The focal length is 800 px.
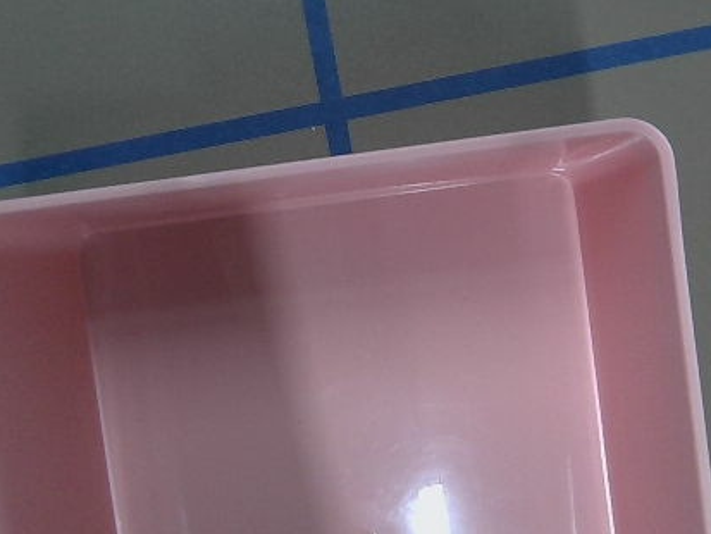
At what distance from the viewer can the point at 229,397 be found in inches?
14.21

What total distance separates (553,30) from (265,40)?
0.413ft

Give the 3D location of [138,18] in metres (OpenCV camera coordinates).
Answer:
(-0.096, -0.110, 0.354)

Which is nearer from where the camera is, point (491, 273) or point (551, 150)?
point (551, 150)

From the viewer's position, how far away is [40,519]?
0.312 metres

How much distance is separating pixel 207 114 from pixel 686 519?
0.250m

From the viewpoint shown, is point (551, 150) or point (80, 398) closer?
point (551, 150)

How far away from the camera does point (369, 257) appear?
351mm

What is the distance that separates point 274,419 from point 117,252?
0.335 feet

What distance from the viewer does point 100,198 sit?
0.837 feet

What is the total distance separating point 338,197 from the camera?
0.347 metres

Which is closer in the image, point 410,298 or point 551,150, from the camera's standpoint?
point 551,150

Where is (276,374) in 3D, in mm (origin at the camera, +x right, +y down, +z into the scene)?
(-35, 48, 359)

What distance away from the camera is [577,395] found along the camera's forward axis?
0.350m

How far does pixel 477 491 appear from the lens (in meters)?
0.356

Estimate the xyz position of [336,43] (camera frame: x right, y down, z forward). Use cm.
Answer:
(-0.8, -9.8, 34.8)

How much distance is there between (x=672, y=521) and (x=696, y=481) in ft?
0.119

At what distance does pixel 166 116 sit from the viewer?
356mm

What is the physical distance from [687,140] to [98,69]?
0.261 meters

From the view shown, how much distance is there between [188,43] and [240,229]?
86 millimetres

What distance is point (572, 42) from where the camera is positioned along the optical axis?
0.341 meters
